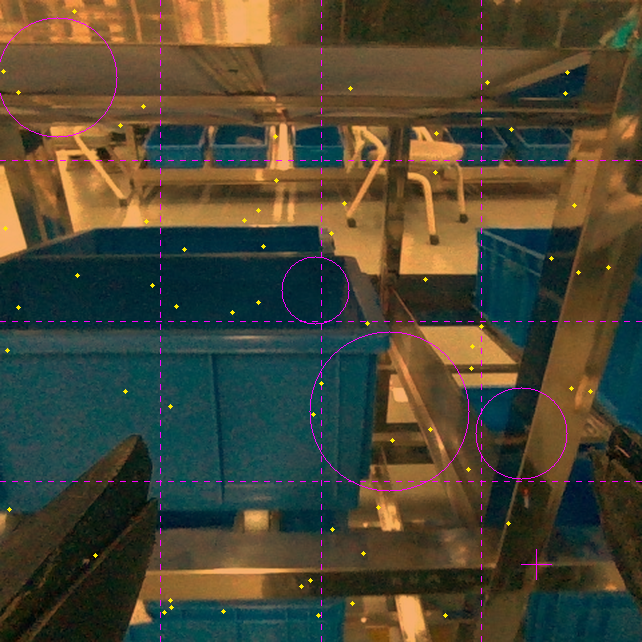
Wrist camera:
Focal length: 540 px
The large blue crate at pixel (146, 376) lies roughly 13.9 inches from the fingertips.
